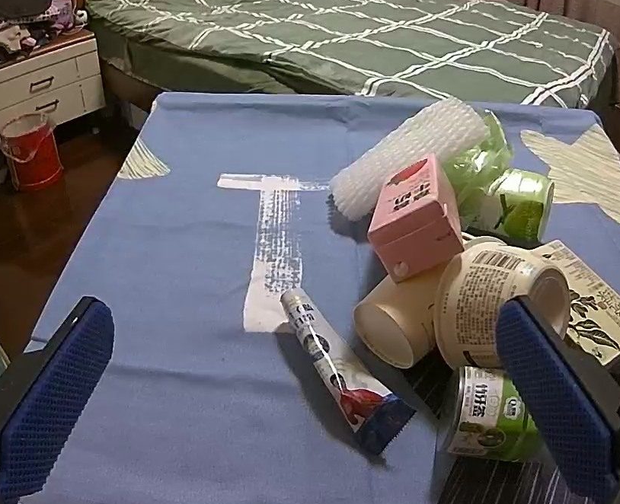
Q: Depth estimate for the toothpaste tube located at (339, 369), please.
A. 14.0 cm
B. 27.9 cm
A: B.
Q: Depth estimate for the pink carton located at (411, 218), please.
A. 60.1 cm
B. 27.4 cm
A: B.
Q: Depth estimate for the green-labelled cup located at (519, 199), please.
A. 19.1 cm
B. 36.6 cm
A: B.
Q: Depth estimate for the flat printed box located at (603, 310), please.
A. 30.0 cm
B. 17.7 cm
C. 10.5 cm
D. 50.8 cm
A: A.
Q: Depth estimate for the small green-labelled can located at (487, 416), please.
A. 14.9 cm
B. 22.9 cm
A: B.
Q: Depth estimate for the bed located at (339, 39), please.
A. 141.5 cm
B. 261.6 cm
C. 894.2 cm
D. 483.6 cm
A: A.
